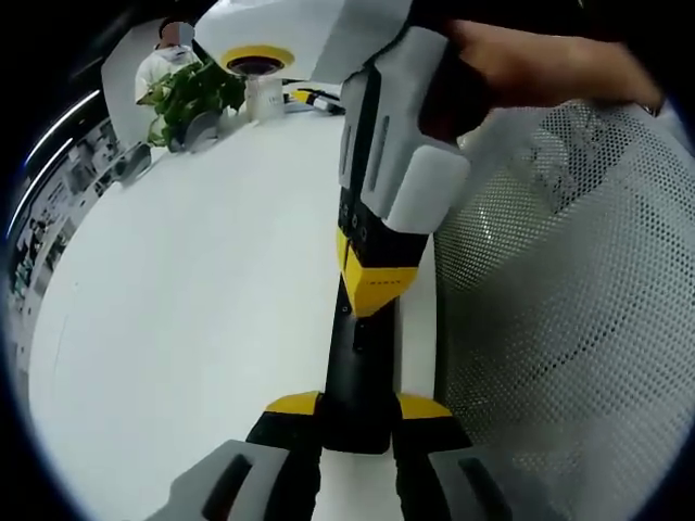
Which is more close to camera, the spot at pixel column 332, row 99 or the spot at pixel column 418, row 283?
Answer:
The spot at pixel column 418, row 283
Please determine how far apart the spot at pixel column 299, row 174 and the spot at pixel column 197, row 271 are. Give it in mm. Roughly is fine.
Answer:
166 millimetres
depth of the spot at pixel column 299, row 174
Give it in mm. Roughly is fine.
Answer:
258 millimetres
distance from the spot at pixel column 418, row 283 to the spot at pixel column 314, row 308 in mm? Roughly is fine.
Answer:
77 millimetres
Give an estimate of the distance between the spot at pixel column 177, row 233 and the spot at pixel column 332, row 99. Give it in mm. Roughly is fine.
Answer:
405 millimetres
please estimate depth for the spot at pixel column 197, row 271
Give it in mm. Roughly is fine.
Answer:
175 millimetres
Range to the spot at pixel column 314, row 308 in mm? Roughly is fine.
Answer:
156 millimetres
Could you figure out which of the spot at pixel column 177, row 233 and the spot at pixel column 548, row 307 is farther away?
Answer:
The spot at pixel column 177, row 233
